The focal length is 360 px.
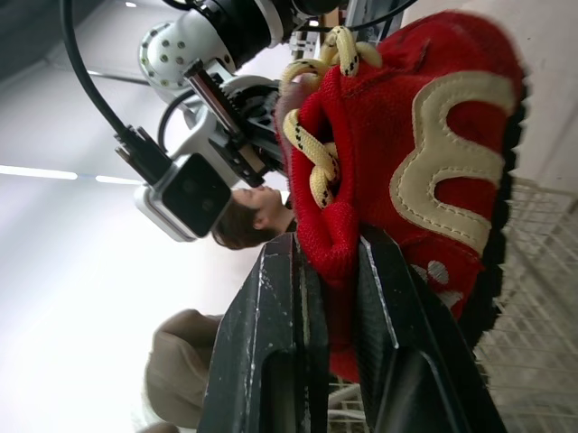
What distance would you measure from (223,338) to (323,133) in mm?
60

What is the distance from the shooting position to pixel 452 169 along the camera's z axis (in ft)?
0.314

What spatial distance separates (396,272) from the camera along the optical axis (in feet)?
0.216

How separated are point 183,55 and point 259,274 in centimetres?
24.6

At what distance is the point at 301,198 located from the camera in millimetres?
88

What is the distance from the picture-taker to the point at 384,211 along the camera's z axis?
9.1cm

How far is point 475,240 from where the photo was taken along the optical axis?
0.092 metres

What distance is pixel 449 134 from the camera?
0.101 m

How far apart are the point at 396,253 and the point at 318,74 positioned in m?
0.067

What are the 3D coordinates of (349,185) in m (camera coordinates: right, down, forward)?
(0.015, -0.008, 0.088)

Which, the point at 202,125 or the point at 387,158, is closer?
the point at 387,158

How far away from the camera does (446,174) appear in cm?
9.4

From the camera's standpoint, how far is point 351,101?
3.70 inches

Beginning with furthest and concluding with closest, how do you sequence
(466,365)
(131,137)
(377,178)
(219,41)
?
(219,41) → (131,137) → (377,178) → (466,365)

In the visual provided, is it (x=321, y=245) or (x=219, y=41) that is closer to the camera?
(x=321, y=245)

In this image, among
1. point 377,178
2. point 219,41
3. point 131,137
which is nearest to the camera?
point 377,178

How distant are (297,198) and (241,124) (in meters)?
0.115

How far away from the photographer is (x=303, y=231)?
79mm

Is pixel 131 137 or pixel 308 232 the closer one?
pixel 308 232

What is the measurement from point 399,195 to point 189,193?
133mm

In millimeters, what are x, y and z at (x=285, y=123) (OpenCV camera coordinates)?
(-1, -25, 96)

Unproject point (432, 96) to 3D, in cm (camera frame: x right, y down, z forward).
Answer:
(4.0, -3.4, 10.0)

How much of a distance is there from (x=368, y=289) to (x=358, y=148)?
0.040 m
